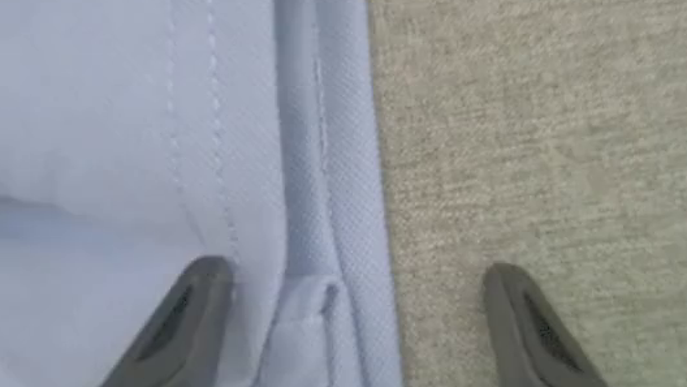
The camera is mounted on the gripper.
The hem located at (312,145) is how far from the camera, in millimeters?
110 mm

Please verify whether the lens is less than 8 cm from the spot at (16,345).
nope

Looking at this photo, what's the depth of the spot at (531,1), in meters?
0.110 m

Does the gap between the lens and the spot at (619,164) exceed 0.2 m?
nope

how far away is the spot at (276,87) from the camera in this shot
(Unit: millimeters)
106 mm

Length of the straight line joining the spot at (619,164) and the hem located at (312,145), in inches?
1.9 in

